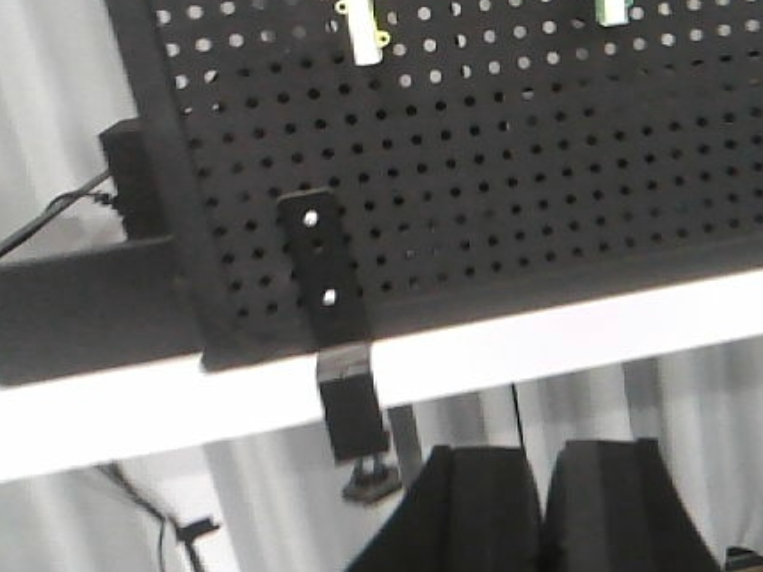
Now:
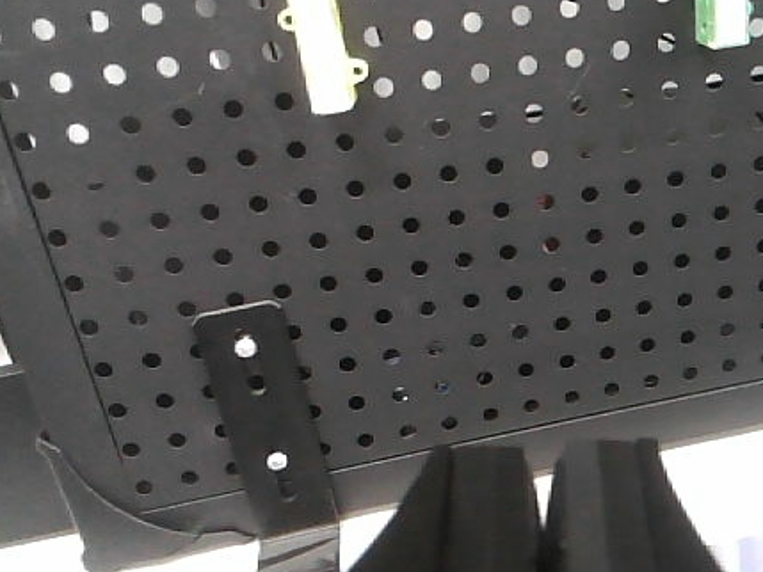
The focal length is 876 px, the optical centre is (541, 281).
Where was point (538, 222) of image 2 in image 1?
[498, 140]
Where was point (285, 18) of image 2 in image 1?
[340, 6]
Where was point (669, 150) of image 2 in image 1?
[583, 92]
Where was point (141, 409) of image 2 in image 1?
[242, 259]
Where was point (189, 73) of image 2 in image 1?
[281, 40]
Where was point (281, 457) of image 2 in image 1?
[332, 295]
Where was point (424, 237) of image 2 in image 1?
[424, 148]
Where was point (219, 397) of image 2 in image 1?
[292, 252]
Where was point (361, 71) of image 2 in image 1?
[386, 39]
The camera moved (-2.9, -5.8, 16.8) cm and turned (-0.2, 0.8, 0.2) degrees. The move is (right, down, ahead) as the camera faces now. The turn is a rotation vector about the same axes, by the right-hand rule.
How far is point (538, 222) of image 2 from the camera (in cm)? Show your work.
Same point in image 1: (498, 140)
Lens distortion: small
Without the rotation = (498, 140) rotated by (0.2, -0.8, -0.2) degrees = (485, 137)
Shift in y = 137 - 222 = -85 px
Pixels from centre = 137 - 281 = -144 px
Depth = (focal length * move down - pixels from centre * move ahead) / shift = (876 * (-5.8) - (-144) * 16.8) / (-85) = (-5080.8 - (-2419.2)) / (-85) = -2661.6 / (-85) = 31.3 cm
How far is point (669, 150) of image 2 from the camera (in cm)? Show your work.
Same point in image 1: (583, 92)
Lens distortion: small
Without the rotation = (583, 92) rotated by (0.2, -0.8, -0.2) degrees = (570, 89)
Shift in x = 570 - 669 = -99 px
Pixels from centre = 570 - 541 = 29 px
Depth = (focal length * move right - pixels from centre * move ahead) / shift = (876 * (-2.9) - 29 * 16.8) / (-99) = (-2540.4 - 487.2) / (-99) = -3027.6 / (-99) = 30.6 cm
